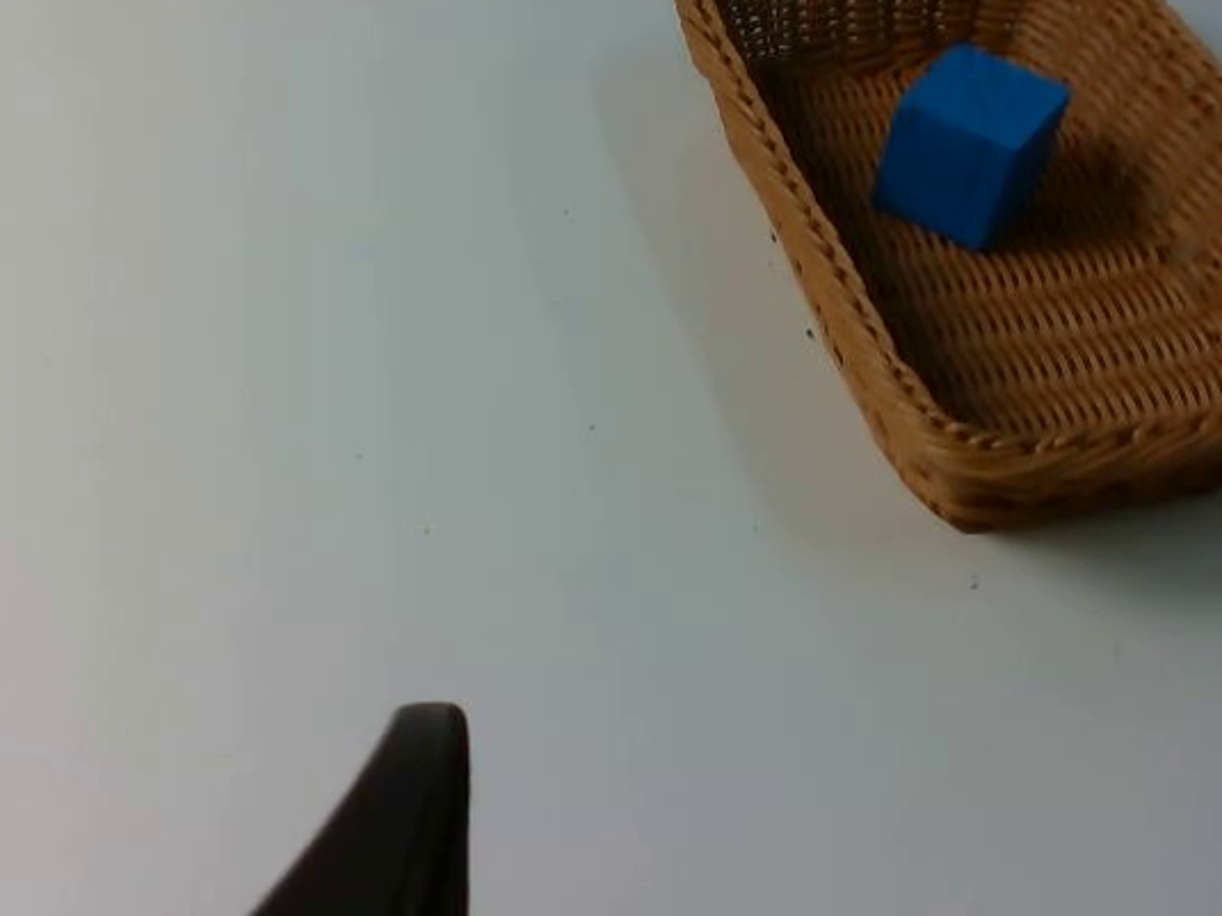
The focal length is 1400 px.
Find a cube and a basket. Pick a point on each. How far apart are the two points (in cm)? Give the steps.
Cube: at (969, 142), depth ≈ 53.6 cm
Basket: at (816, 247), depth ≈ 49.0 cm
Difference in the image plane ≈ 8.0 cm
Depth difference = 53.6 - 49.0 = 4.6 cm
Total distance = √(difference in the image plane² + depth difference²) = √(8.0² + 4.6²) = 9.2 cm
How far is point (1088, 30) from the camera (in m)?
0.620
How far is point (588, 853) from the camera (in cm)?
40.8
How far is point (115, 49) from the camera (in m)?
0.666
